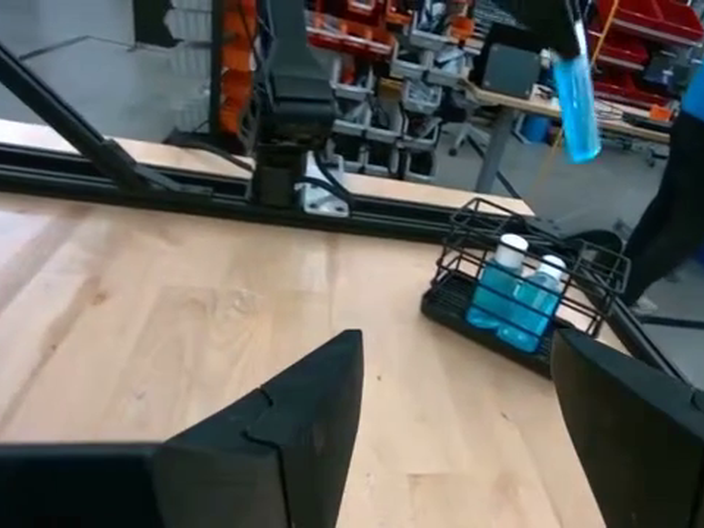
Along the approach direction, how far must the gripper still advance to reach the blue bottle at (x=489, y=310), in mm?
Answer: 280 millimetres.
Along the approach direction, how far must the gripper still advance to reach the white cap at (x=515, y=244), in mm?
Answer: 285 millimetres.
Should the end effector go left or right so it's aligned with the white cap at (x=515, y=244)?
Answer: Right.
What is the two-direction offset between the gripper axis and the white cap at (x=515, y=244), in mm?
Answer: Right by 77 millimetres; down by 68 millimetres.
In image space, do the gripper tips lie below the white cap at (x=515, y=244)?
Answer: Yes.
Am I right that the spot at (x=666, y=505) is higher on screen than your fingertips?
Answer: No.
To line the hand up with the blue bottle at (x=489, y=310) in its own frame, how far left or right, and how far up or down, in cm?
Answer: Right by 5.7 centimetres; down by 12.7 centimetres.
